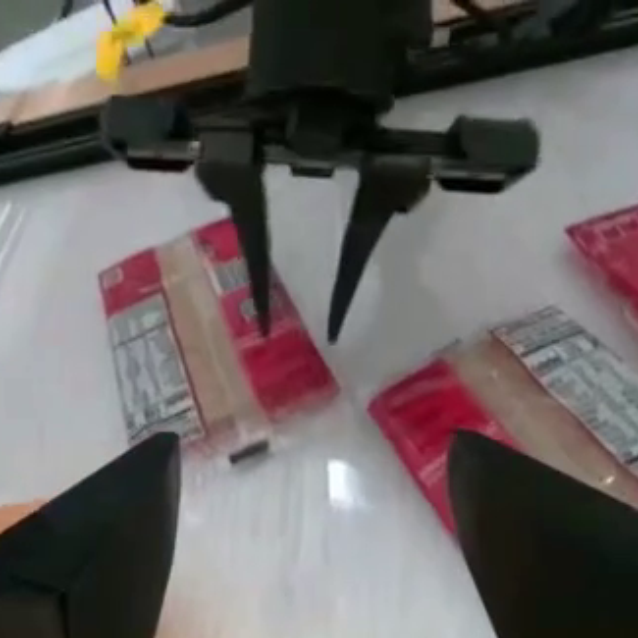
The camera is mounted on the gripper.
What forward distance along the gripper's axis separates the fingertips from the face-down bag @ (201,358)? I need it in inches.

Roughly 8.5 inches.

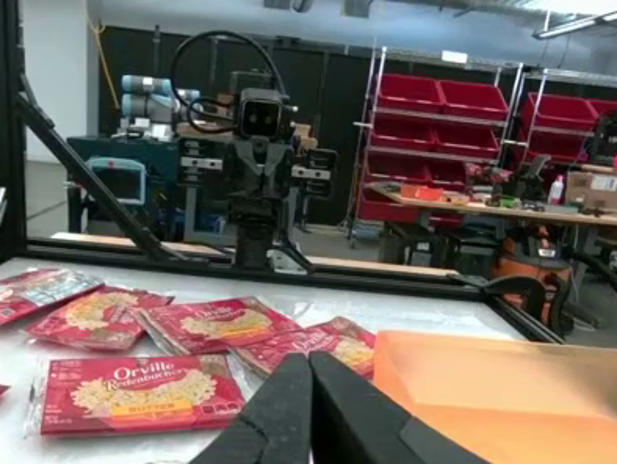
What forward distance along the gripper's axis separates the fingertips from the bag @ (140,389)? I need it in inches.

Roughly 10.2 inches.

